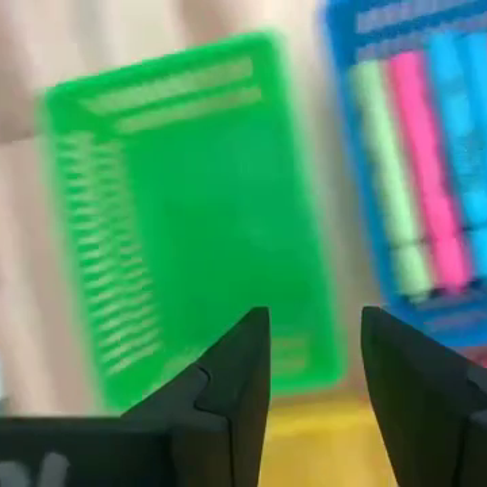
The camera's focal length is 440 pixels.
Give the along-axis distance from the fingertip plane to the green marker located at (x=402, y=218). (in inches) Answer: Along the tool axis, the green marker located at (x=402, y=218) sits beyond the tool tip by 4.3 in.
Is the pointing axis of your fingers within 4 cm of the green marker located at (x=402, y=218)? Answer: no
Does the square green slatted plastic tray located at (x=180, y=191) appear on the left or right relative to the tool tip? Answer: From the hand's current position, the square green slatted plastic tray located at (x=180, y=191) is to the left.
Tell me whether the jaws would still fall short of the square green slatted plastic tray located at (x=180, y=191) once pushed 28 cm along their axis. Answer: no
